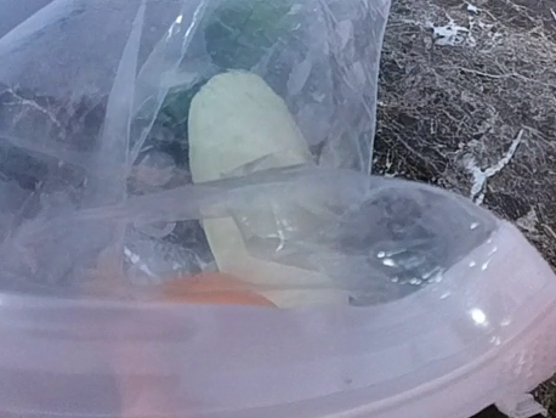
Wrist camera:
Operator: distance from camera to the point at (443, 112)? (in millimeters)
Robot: About 252 mm
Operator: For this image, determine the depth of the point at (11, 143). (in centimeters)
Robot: About 28.6 cm
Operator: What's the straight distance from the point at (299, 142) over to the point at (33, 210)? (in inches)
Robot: About 7.8 in
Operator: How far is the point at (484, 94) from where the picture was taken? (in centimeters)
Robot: About 24.8 cm
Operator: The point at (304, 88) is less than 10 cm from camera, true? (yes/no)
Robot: No
